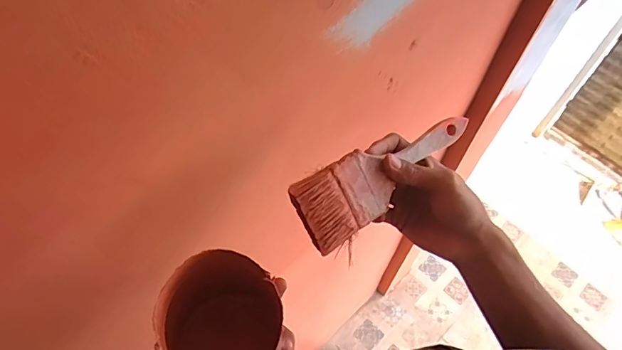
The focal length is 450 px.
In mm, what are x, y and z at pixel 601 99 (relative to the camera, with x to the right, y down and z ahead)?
(1575, -408, 2451)

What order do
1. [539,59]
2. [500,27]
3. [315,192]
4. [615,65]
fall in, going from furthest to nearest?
1. [615,65]
2. [539,59]
3. [500,27]
4. [315,192]

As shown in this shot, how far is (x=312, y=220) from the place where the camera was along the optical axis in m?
0.37

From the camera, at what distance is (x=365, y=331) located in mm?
2122

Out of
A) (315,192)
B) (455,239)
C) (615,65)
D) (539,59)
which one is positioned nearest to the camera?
(315,192)

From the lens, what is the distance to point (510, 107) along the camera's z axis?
129.8 centimetres

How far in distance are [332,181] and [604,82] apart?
8.416ft

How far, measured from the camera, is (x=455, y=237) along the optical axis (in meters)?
0.42

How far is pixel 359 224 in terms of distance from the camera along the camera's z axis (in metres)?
0.39

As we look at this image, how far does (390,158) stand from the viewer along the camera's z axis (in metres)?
0.40

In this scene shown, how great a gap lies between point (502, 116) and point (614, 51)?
56.03 inches

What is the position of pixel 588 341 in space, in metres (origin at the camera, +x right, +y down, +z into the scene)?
(0.258, 0.154, 0.419)

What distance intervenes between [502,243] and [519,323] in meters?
0.08

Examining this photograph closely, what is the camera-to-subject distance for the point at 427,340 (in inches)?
81.32

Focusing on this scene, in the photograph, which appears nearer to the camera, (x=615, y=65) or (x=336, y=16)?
(x=336, y=16)

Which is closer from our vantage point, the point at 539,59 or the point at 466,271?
the point at 466,271

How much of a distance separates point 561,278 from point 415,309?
2.580ft

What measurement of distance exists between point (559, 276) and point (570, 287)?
0.236 feet

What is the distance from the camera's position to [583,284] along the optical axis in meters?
2.29

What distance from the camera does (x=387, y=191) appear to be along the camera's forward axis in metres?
0.41

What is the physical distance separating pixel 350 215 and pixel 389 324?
192.1 centimetres

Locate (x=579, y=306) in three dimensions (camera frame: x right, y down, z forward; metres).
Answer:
(1.327, 0.652, 2.229)

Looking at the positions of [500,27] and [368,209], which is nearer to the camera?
[368,209]
